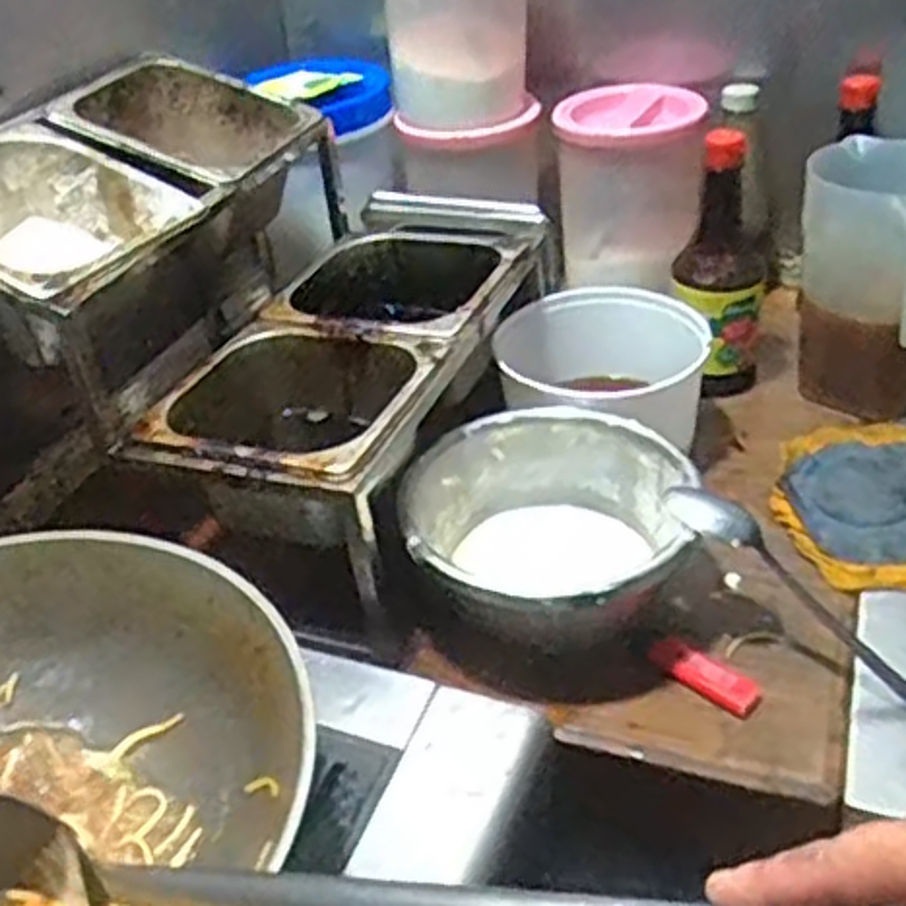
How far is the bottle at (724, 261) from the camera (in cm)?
87.8
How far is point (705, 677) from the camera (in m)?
0.647
